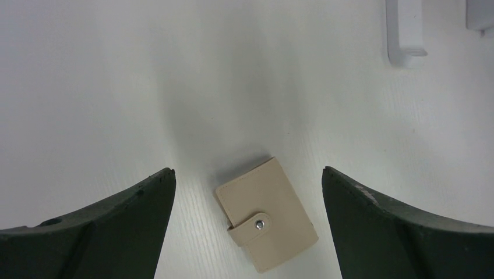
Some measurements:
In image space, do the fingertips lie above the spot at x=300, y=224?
Yes.
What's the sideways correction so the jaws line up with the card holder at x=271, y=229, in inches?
It comes to 0.9 in to the right.
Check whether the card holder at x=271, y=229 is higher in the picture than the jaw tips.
No.
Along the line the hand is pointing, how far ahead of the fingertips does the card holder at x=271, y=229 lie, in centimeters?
Looks like 1.4 cm.
